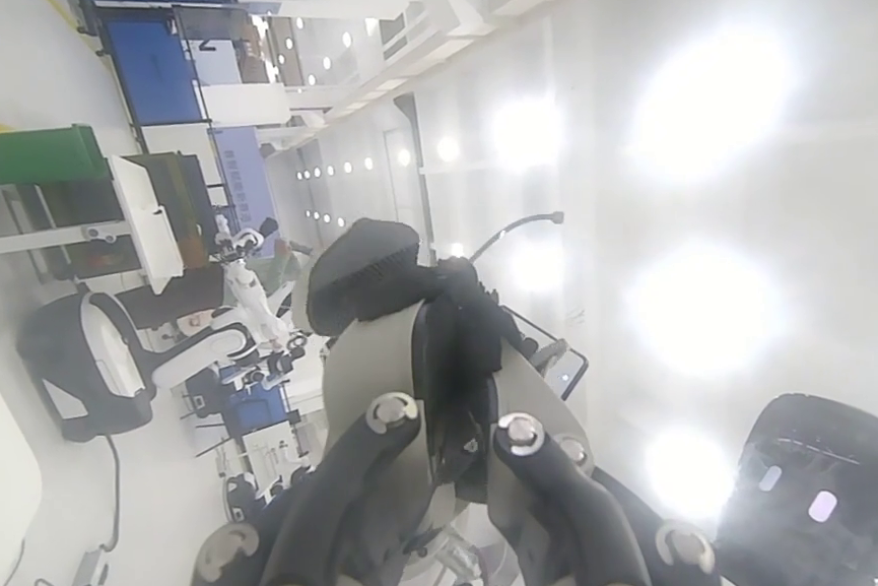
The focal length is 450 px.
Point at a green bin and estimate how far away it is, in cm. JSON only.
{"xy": [66, 153], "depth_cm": 204.6}
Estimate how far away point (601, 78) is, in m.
7.17
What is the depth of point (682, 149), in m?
6.26
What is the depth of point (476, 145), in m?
10.30
